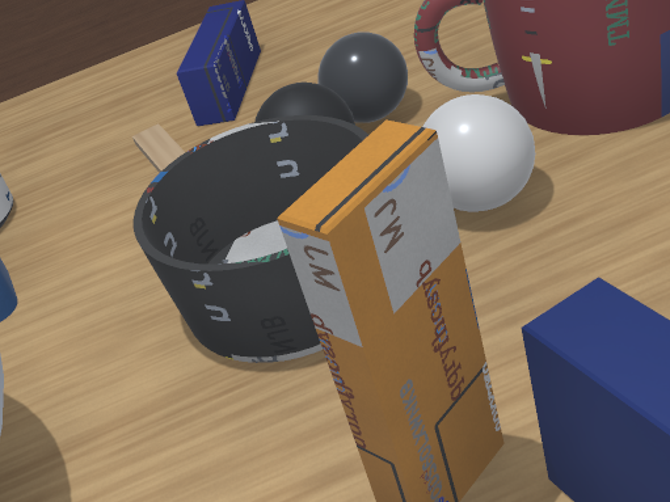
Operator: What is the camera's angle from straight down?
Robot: 53°
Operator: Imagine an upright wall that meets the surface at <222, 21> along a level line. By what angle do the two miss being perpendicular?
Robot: 0°
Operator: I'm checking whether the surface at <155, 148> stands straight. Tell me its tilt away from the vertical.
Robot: 89°
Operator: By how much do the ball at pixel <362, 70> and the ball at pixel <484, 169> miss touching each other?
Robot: 4.9 centimetres
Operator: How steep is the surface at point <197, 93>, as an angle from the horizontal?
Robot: 90°
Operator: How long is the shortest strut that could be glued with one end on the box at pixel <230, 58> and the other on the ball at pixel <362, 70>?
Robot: 5.2 centimetres
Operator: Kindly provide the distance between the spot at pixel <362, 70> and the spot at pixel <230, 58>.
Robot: 9.1 centimetres
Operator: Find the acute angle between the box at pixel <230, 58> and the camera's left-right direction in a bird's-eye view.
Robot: 83°
